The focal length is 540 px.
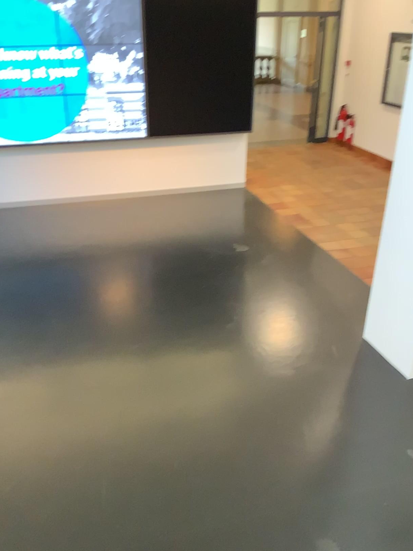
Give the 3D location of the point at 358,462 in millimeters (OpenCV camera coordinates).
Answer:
(917, 1134, 3294)

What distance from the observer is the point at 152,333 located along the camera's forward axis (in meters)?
4.59

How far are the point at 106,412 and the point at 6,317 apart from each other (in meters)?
1.63

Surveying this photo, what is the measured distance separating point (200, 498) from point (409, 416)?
62.0 inches

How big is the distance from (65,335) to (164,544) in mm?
2194

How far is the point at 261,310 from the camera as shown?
16.2 feet

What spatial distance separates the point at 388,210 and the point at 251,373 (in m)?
1.59

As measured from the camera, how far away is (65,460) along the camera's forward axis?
326 centimetres

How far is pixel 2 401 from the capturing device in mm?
3734

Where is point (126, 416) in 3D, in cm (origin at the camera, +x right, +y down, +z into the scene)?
(-54, 96, 363)

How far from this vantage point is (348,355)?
4308mm

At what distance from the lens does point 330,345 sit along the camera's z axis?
4426 mm

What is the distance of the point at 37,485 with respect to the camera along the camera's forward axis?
3081 mm

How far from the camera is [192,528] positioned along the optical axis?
9.35 feet

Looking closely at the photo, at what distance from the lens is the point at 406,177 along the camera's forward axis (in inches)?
153

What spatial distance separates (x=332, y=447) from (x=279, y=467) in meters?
0.40

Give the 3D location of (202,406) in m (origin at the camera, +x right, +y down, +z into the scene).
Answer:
(-0.03, 0.91, 3.74)
